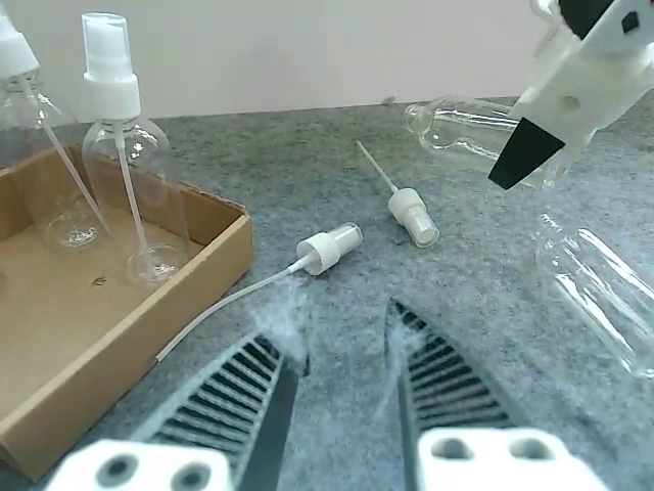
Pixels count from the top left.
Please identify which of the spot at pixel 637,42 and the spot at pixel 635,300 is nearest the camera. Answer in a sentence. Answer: The spot at pixel 637,42 is in front.
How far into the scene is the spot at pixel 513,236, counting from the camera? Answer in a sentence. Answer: It's roughly 326 mm from the lens.
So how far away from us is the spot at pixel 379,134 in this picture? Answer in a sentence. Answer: It's roughly 426 mm from the lens.
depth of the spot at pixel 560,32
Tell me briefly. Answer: Roughly 194 mm.
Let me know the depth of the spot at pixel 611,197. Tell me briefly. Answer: About 373 mm from the camera.
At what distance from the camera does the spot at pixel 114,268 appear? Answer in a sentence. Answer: It's 276 mm away.
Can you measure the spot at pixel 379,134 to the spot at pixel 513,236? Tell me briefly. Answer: Looks like 161 mm.
